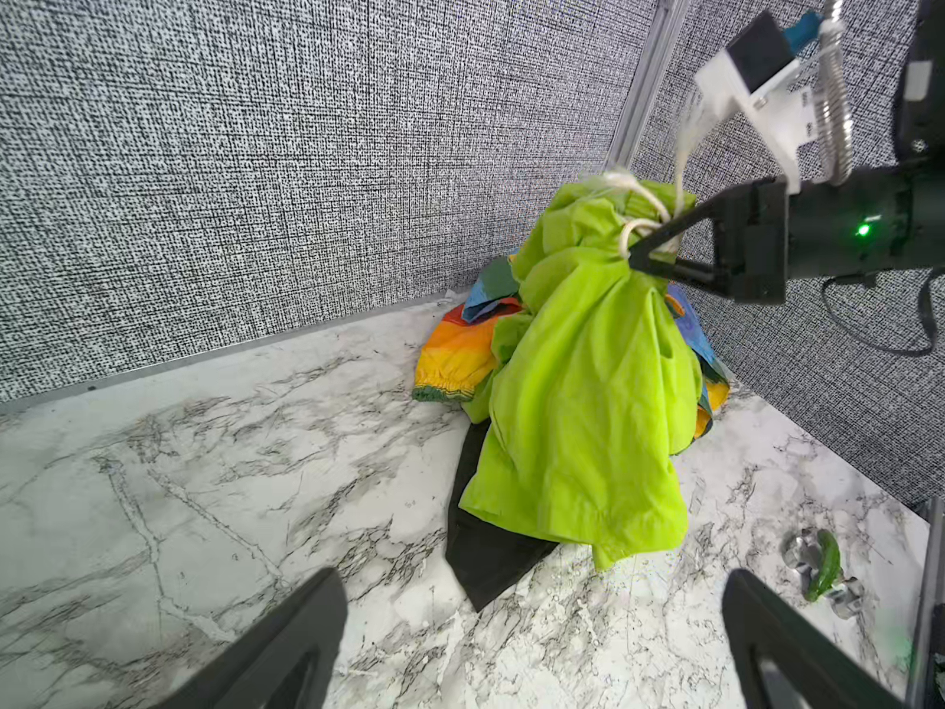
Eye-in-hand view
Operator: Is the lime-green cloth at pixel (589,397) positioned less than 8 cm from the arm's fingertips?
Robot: nope
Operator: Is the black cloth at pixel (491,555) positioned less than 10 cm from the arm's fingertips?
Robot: nope
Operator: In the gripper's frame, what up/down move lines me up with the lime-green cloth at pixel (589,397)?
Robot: 6.1 cm down
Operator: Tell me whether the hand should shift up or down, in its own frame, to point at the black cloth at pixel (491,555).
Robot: down
